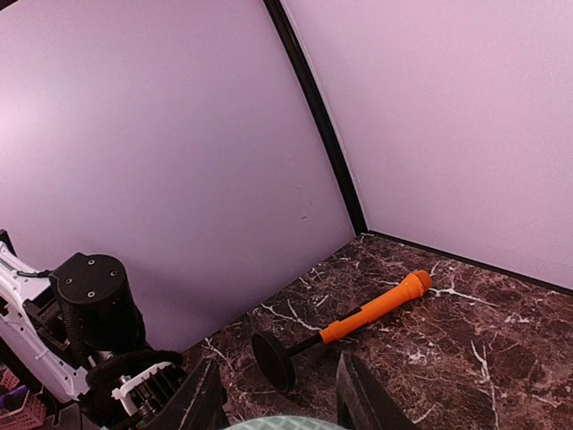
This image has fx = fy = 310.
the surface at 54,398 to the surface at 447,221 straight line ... 106 centimetres
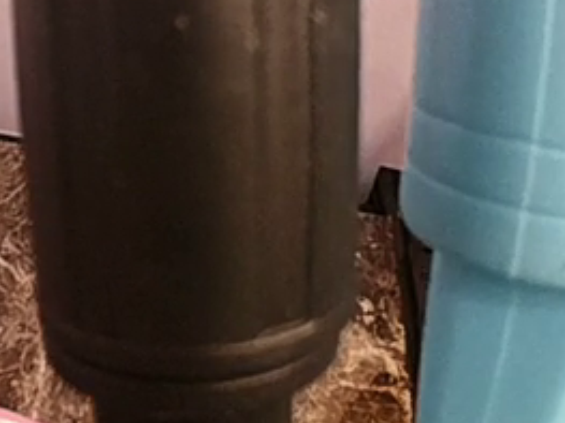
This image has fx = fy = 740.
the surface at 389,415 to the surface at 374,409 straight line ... 1 centimetre
